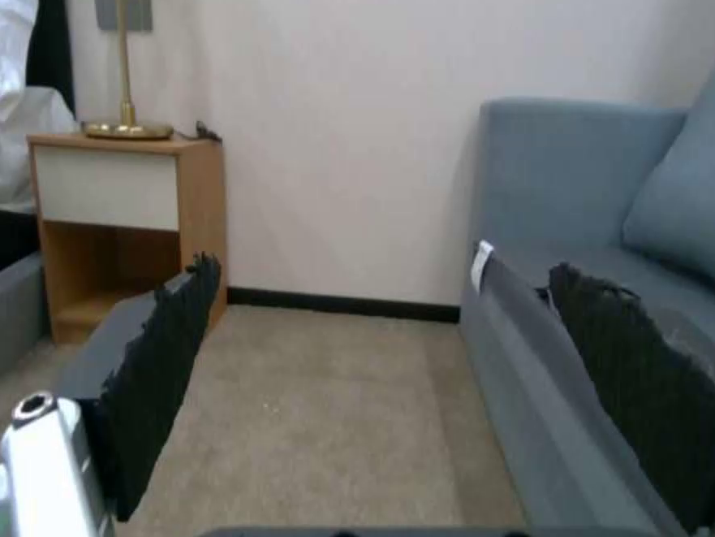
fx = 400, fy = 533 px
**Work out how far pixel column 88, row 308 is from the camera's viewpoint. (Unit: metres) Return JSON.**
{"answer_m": 1.13}

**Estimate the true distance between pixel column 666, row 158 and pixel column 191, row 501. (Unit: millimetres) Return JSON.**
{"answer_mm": 1244}

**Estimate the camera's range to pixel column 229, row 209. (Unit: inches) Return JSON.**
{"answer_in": 53}

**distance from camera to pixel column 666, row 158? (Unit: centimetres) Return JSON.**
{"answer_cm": 101}

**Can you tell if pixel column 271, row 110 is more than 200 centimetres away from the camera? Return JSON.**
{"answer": false}

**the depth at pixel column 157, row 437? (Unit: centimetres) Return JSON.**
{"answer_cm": 8}

